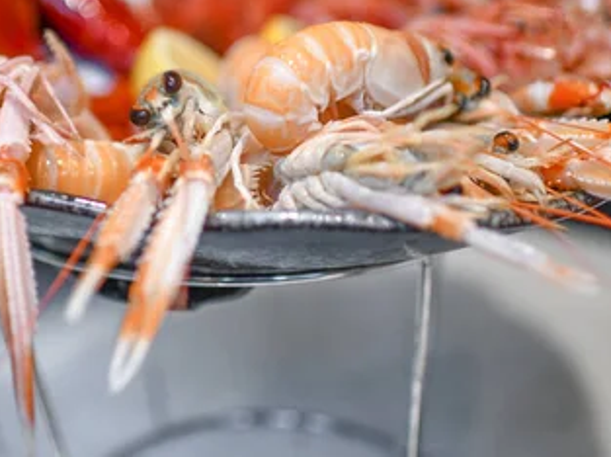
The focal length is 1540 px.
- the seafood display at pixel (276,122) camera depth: 618 millimeters.
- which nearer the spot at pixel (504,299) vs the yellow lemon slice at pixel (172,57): The yellow lemon slice at pixel (172,57).
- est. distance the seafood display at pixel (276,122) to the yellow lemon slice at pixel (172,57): 133 millimeters.
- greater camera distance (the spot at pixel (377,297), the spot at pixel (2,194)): The spot at pixel (377,297).
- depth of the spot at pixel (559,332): 815 millimeters.
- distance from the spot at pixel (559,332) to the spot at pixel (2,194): 369 millimeters.
